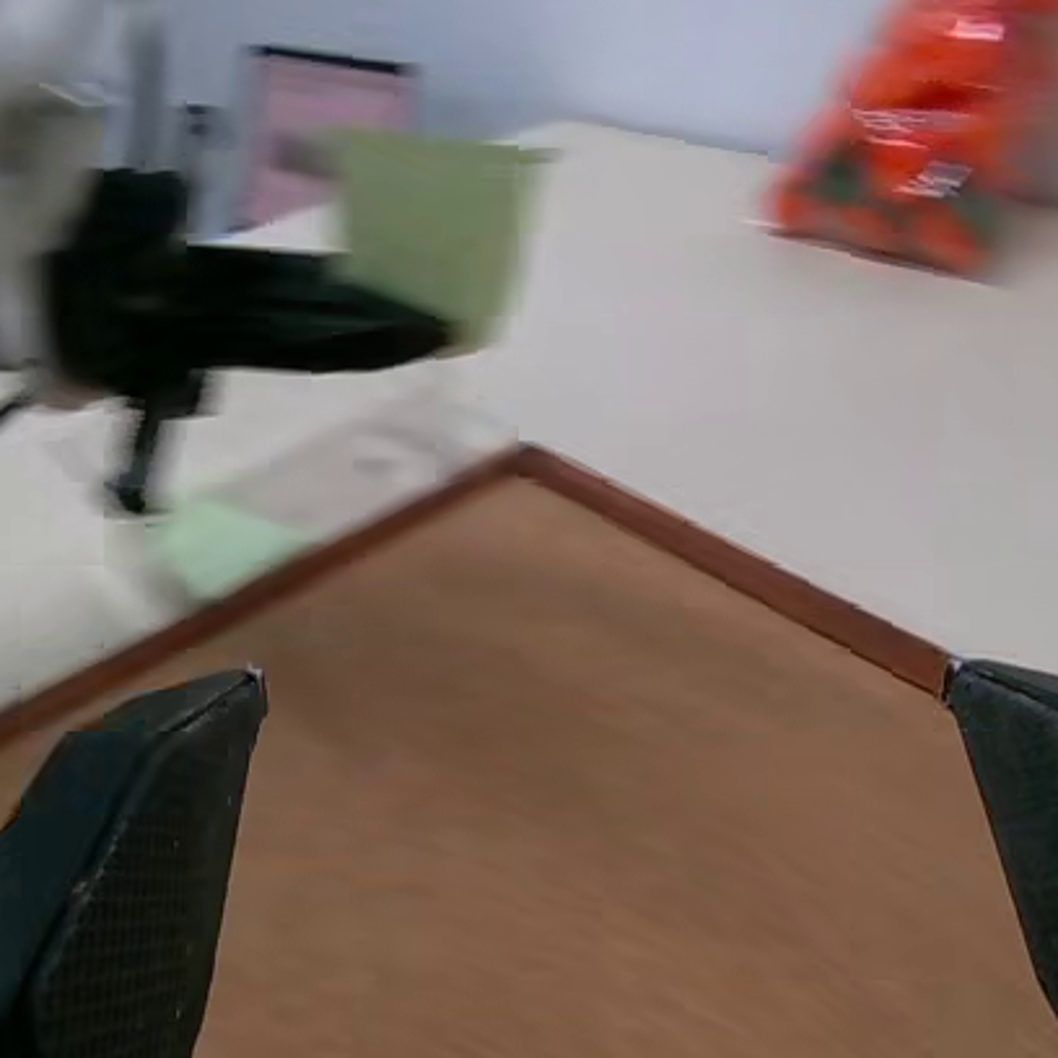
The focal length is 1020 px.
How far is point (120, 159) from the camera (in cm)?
25.7
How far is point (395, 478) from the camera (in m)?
0.448
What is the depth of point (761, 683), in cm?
30.7
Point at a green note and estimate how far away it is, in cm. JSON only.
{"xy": [434, 211], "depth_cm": 26.6}
